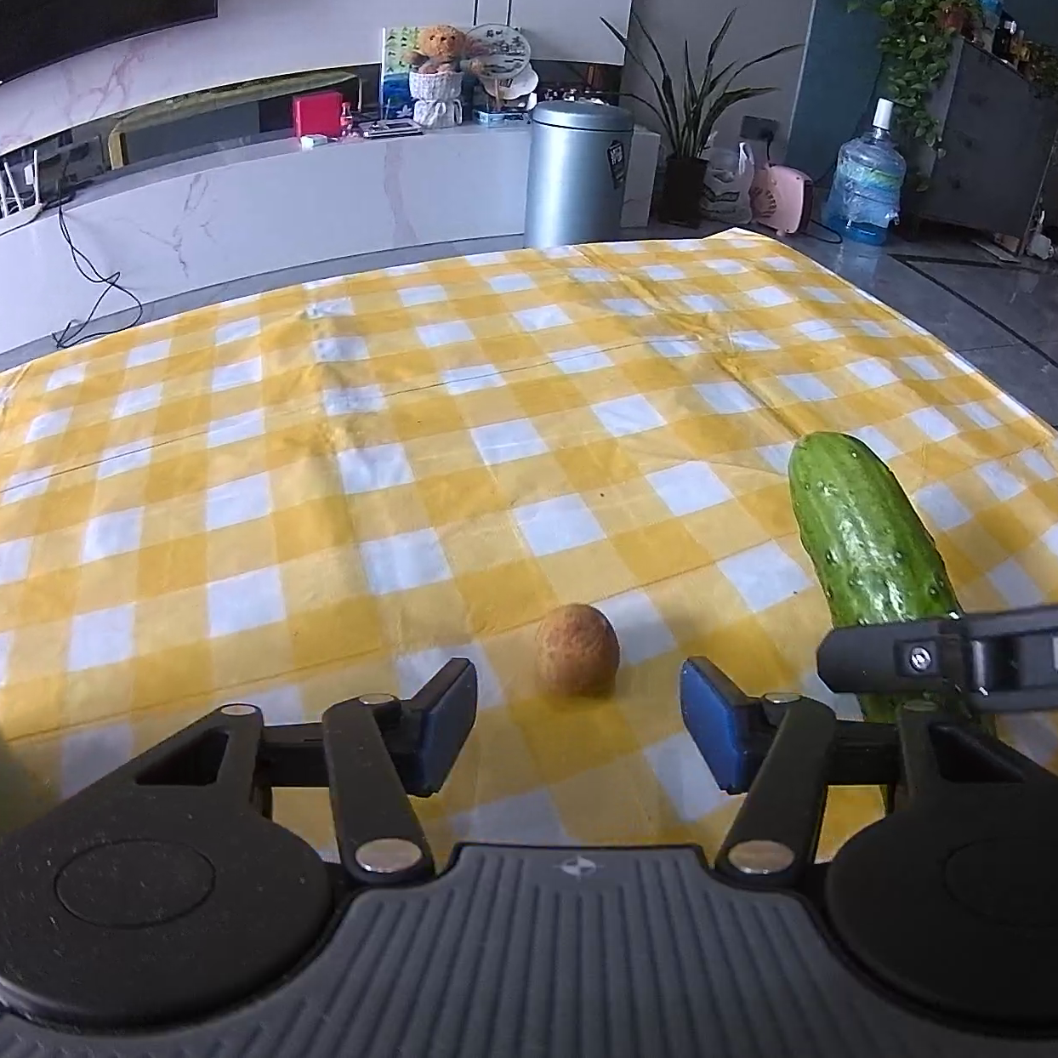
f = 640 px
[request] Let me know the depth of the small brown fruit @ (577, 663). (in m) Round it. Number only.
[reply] 0.19
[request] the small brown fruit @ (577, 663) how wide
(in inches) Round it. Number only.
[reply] 1
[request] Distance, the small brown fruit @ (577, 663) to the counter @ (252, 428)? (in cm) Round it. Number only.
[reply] 20
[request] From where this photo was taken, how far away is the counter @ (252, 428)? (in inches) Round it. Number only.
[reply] 11
